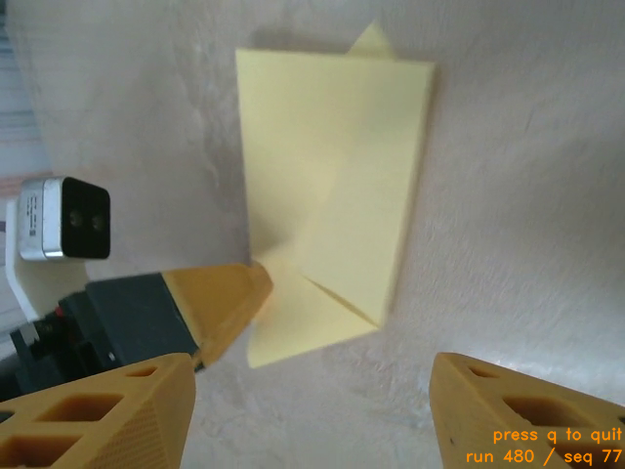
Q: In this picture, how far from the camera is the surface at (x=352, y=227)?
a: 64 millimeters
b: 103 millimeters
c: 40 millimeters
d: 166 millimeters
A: d
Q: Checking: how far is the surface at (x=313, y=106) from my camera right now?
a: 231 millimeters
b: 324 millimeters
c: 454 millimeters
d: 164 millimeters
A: d
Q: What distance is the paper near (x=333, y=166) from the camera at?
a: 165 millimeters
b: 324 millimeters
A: a
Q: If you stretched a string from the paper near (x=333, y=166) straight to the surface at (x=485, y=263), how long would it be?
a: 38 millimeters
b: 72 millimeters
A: b
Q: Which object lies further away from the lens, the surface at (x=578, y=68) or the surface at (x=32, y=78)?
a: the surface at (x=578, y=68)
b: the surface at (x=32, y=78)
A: b
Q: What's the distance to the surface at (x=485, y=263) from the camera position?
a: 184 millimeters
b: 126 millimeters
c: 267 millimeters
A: b
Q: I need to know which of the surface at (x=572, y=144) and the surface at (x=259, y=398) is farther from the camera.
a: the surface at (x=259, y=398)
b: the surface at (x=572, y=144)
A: a
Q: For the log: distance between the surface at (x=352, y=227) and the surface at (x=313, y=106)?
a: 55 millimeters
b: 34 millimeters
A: a
